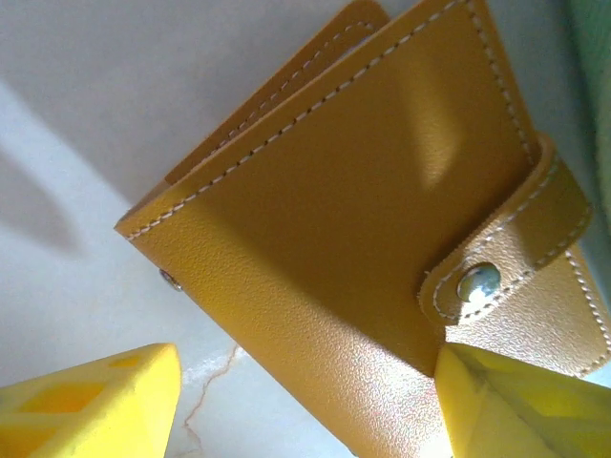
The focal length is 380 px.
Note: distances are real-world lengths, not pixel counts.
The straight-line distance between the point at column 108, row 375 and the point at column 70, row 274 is 3.7 centimetres.
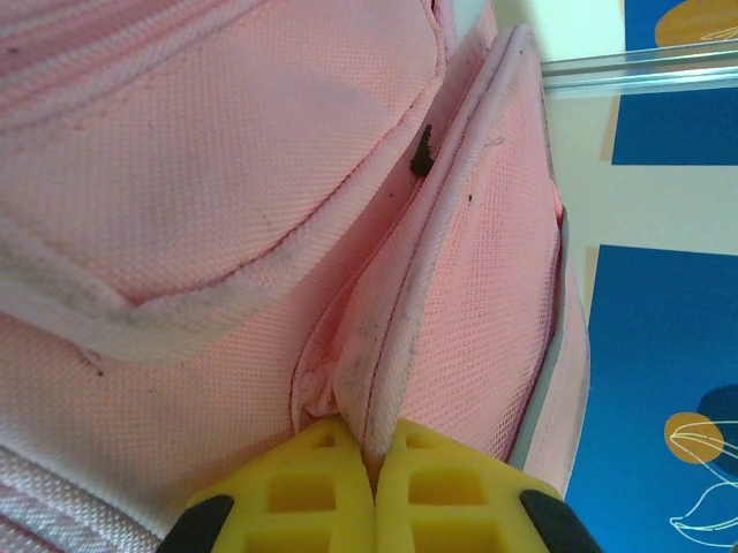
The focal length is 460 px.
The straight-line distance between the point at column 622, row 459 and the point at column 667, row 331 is 17.7 centimetres.
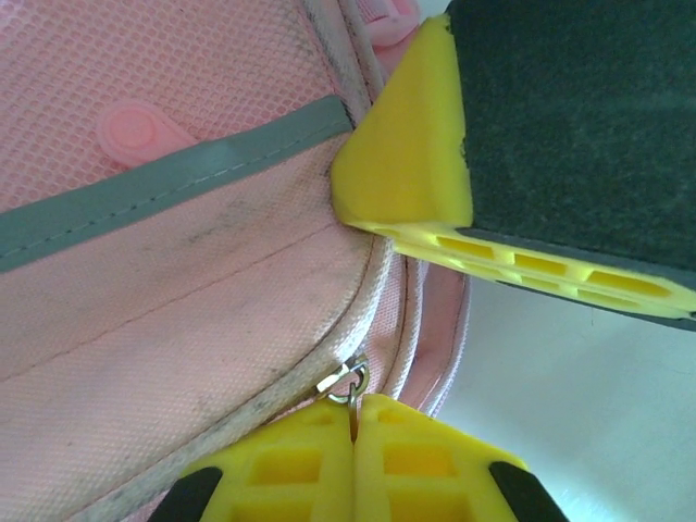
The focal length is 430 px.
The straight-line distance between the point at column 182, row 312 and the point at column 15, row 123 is 4.5 centimetres.
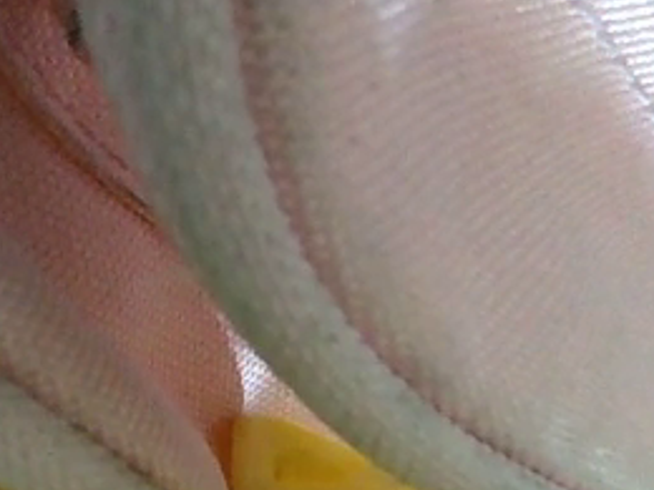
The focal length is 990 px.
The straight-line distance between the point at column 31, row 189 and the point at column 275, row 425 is 3.2 centimetres.
